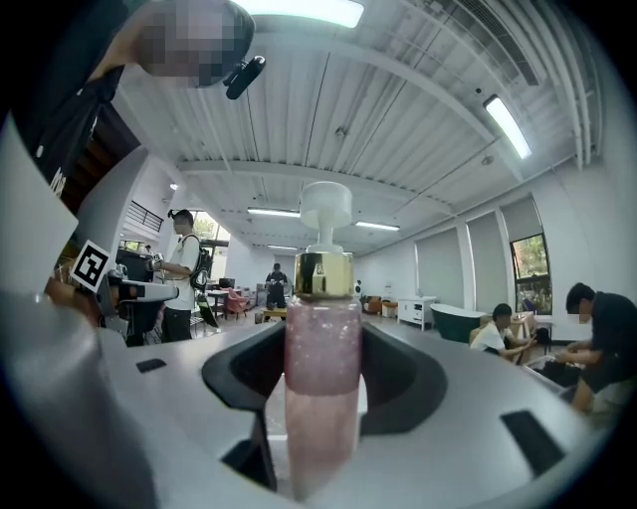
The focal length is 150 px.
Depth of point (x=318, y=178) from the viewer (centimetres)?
About 215.3 centimetres.
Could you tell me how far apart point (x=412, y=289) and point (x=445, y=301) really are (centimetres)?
About 111.0 centimetres.
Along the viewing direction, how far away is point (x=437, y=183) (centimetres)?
About 205.0 centimetres.
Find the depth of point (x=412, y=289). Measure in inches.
About 163.4 inches.
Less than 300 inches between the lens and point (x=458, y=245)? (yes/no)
Yes.
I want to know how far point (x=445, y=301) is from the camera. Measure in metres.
About 3.109 metres.
